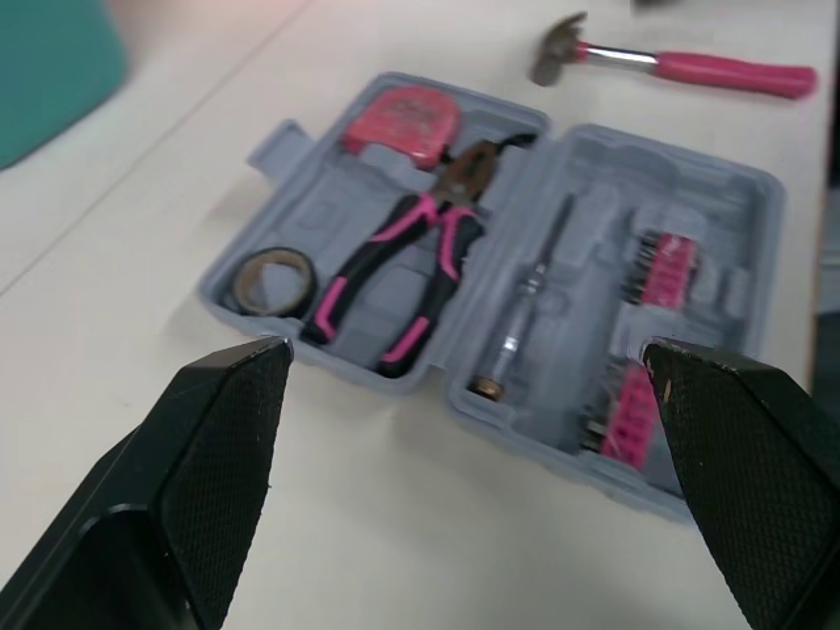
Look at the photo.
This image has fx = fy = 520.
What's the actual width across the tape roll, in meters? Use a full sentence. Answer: Side to side, the width of the tape roll is about 0.043m.
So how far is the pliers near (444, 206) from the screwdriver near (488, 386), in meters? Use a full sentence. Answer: The vector from the pliers near (444, 206) to the screwdriver near (488, 386) has a length of 0.105m.
